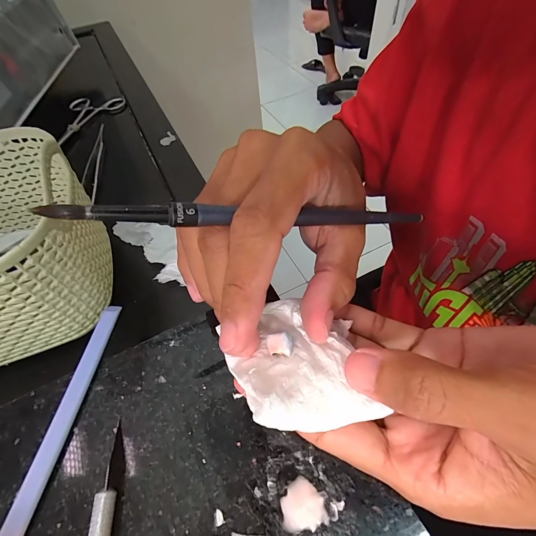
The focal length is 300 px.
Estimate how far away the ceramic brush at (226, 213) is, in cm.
12.5
